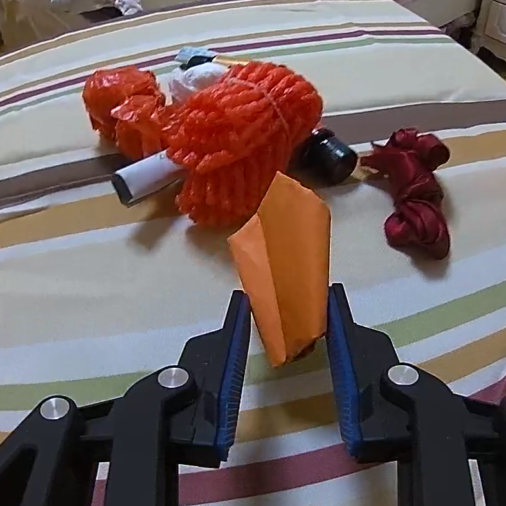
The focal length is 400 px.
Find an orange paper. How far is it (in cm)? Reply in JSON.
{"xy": [282, 249], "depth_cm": 12.2}
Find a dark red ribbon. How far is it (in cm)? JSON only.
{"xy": [411, 157], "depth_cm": 17.8}
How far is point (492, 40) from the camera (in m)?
1.578
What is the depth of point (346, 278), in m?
0.162
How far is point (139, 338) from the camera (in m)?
0.142
